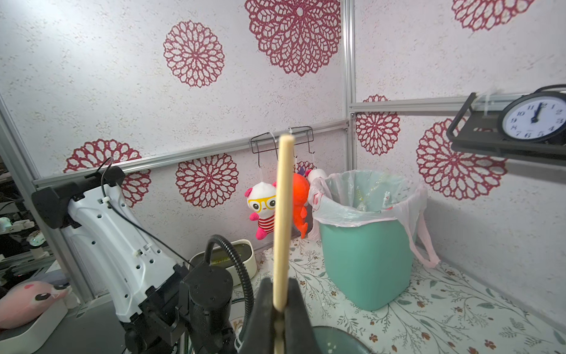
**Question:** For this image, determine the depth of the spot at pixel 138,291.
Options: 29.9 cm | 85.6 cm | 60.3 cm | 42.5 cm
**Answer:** 29.9 cm

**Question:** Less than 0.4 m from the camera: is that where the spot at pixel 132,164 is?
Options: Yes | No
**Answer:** No

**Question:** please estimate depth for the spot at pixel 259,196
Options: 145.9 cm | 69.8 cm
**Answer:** 69.8 cm

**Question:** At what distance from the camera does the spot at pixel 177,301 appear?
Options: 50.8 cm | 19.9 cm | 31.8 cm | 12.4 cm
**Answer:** 31.8 cm

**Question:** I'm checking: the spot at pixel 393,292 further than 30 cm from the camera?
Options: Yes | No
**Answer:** Yes

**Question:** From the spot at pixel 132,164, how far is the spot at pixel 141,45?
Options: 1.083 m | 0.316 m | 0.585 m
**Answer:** 0.316 m

